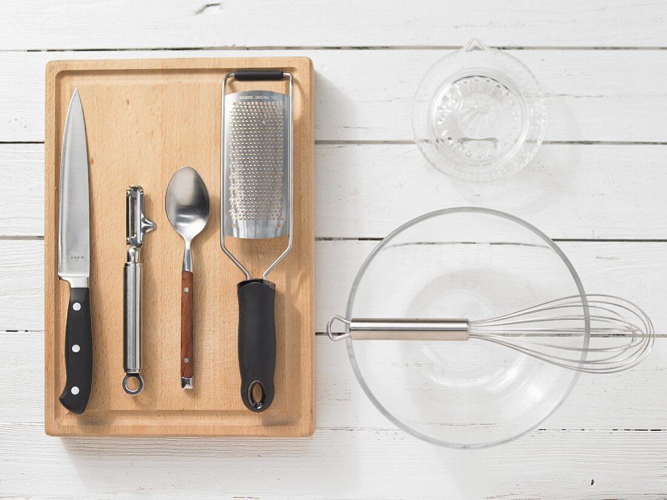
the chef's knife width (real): 2.7 centimetres.
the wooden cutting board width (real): 25.2 centimetres.
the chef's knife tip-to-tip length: 29.7 centimetres.
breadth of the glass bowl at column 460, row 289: 21.9 centimetres.
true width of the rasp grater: 6.2 centimetres.
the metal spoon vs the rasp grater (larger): The rasp grater.
